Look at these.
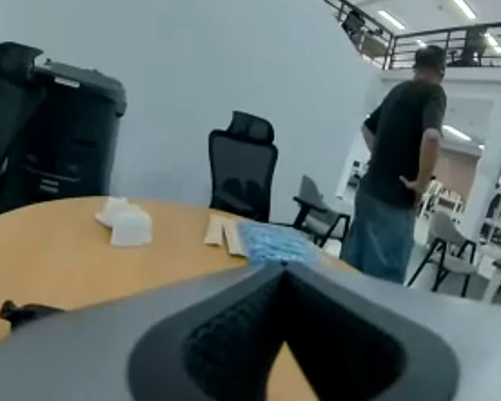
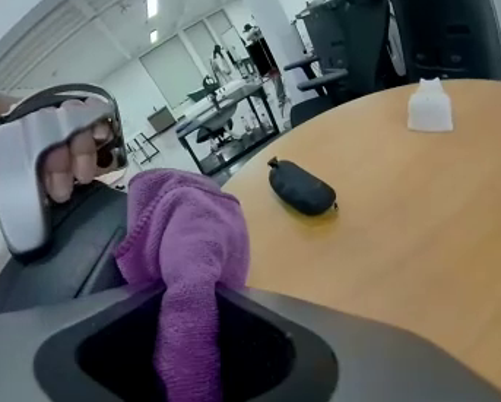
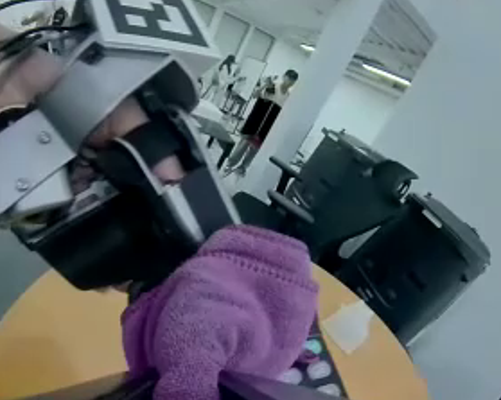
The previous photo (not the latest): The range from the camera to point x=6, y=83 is 1.6 metres.
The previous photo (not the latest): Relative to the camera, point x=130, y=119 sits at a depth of 4.2 metres.
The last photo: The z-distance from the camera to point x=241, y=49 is 5.2 metres.
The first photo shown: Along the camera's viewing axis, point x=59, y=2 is 1.5 metres out.
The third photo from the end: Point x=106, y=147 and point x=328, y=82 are 2.1 metres apart.
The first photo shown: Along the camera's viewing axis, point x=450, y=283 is 2.0 metres out.
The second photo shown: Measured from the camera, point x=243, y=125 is 2.7 metres away.
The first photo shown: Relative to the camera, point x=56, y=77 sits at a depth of 1.2 metres.
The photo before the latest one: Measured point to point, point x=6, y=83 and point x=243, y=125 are 3.4 metres apart.
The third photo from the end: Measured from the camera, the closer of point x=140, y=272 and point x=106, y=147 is point x=140, y=272.
